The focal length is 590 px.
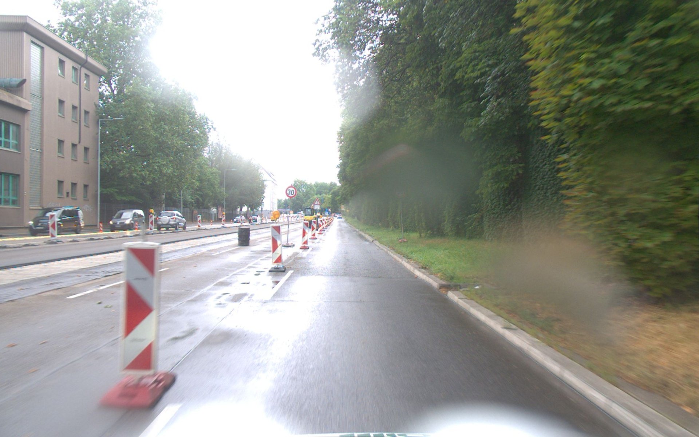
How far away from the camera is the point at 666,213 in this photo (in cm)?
695

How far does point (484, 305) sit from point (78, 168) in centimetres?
5811

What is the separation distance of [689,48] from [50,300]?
10.1 meters

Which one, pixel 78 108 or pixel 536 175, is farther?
pixel 78 108

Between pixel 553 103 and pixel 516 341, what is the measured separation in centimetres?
303

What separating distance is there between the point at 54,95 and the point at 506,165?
4621cm

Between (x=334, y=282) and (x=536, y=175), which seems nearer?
(x=334, y=282)

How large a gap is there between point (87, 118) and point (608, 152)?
63154 mm

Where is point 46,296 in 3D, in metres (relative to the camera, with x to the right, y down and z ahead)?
(-5.26, 1.33, 10.01)

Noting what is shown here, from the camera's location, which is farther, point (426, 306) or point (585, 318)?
point (426, 306)

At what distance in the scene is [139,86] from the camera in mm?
61326

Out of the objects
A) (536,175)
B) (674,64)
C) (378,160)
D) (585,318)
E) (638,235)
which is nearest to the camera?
(674,64)

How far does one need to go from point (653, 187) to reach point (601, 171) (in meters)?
0.88

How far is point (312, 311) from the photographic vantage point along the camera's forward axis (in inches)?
369

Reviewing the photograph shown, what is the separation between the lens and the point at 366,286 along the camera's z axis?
512 inches

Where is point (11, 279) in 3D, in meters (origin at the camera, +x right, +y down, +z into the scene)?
(-7.59, 1.36, 13.00)

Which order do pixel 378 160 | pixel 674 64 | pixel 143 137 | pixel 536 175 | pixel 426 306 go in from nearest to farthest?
pixel 674 64, pixel 426 306, pixel 536 175, pixel 378 160, pixel 143 137

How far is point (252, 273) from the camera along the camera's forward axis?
16.1m

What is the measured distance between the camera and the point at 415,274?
15983mm

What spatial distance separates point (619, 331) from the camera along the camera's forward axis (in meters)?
6.86

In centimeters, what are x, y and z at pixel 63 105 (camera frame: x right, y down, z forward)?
(-2797, -1000, 5634)

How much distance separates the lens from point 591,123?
763cm

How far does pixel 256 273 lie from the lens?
16.2 m
